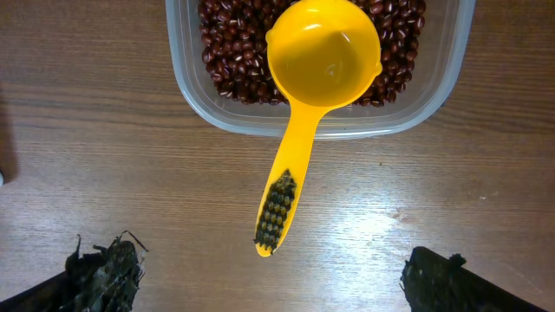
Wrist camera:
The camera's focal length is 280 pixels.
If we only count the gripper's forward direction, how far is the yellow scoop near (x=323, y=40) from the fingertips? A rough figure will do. Approx. 10 cm.
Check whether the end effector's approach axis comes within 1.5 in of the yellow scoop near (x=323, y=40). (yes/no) No.
